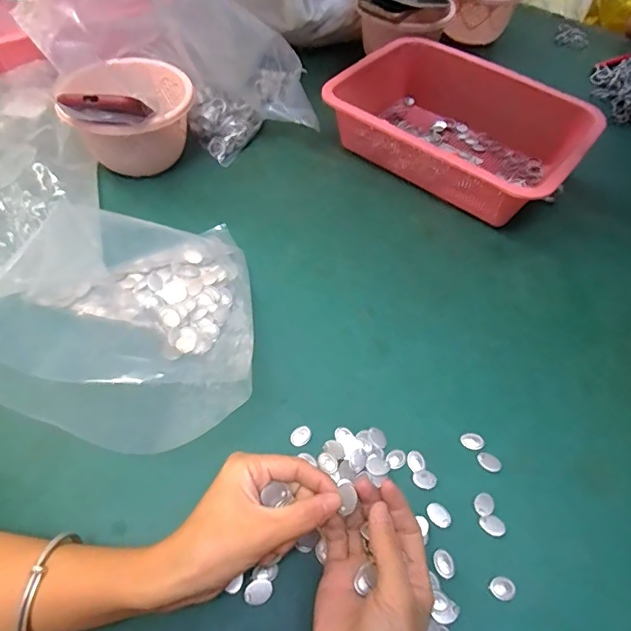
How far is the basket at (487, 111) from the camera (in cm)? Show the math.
Edges: (345, 69), (566, 180)
Physical size ≈ 32.1 cm
Apparent size = sqrt((566 - 345)^2 + (180 - 69)^2) = 247 px
Focal length ≈ 480 px
Depth = focal length * physical size / apparent size = 480 * 32.1 / 247 = 62.4 cm
